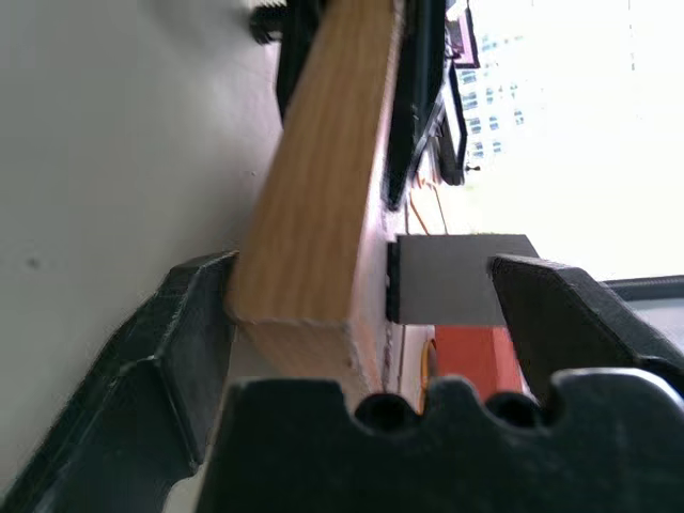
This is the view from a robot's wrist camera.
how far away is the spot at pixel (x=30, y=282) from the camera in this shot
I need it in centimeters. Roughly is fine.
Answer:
8 centimeters
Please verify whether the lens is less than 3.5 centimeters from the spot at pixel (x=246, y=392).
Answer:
no
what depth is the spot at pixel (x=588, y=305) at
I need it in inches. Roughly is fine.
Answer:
3 inches
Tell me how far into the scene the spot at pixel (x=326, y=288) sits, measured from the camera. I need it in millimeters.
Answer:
81 millimeters
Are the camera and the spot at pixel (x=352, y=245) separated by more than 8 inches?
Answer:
no
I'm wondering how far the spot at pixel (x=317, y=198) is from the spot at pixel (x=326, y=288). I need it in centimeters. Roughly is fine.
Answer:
2 centimeters
